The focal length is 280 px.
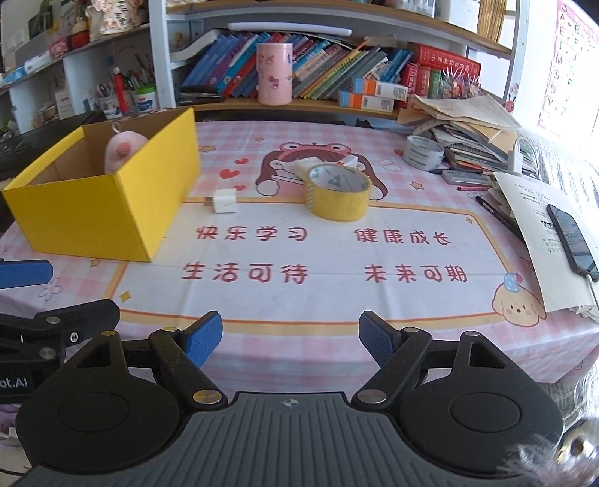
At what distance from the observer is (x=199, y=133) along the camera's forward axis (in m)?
0.579

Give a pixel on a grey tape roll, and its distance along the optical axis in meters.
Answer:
(423, 151), 0.459 meters

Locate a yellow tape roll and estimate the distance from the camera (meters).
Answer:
(338, 192), 0.331 meters

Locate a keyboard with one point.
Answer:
[45, 131]

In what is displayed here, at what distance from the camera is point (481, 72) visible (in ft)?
1.932

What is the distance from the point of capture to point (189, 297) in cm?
26.4

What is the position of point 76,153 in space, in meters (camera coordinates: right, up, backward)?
(-0.378, 0.170, -0.366)

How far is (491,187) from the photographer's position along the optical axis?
45.0 cm

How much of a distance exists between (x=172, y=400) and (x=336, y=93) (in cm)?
77.2

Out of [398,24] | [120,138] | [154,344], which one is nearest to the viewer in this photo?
[154,344]

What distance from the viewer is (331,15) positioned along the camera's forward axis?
0.566m

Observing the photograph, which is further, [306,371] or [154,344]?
[306,371]

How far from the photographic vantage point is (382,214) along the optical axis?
0.371m

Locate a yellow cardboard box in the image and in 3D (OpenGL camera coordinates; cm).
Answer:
(97, 209), at (-19.8, 4.1, -23.8)

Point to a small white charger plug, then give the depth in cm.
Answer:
(224, 201), 34.8 cm

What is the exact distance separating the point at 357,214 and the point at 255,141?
302 millimetres

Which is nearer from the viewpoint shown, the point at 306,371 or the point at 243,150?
the point at 306,371

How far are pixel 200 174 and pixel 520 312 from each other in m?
0.510

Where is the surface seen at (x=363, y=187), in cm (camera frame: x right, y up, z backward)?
(10.1, 8.5, -36.9)

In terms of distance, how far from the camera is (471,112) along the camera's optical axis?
47.5 cm

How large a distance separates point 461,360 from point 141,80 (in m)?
1.036

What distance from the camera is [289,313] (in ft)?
0.837

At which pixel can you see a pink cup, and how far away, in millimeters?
[275, 73], 564 millimeters
